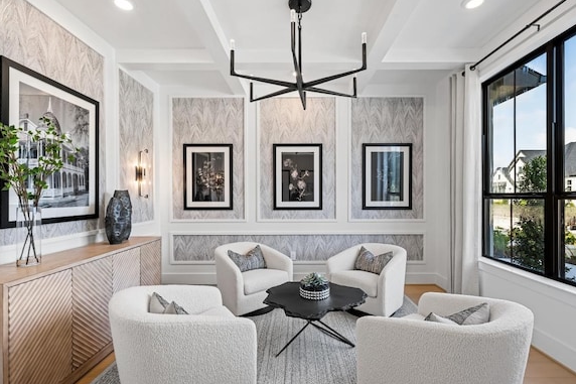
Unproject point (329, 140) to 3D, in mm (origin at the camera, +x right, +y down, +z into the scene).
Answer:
(644, -786, 4902)

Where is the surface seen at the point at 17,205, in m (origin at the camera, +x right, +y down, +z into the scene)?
(-1.99, 0.10, 2.41)

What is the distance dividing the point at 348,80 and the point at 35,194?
3.76 metres

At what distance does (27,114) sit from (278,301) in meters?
2.47

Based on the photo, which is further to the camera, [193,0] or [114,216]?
[114,216]

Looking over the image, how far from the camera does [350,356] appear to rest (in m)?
2.65

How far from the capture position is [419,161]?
486 centimetres

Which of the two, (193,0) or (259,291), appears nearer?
(193,0)

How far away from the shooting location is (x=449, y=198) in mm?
4250

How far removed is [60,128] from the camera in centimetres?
290

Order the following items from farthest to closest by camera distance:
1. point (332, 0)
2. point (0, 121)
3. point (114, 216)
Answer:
point (114, 216), point (332, 0), point (0, 121)

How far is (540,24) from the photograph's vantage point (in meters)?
2.82

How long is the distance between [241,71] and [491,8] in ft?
8.79

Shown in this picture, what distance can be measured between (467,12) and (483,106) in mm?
1331

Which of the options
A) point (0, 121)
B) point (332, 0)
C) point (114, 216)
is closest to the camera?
point (0, 121)

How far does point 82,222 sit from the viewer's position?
3.19 meters

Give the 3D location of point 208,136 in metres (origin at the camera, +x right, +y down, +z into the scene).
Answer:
(-1.21, -0.85, 4.96)

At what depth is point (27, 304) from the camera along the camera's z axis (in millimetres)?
2022

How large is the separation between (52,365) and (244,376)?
1.36m

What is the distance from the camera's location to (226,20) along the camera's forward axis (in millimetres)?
3103

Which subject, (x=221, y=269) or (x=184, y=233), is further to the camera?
(x=184, y=233)

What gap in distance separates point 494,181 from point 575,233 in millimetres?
1185

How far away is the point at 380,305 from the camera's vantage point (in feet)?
11.0
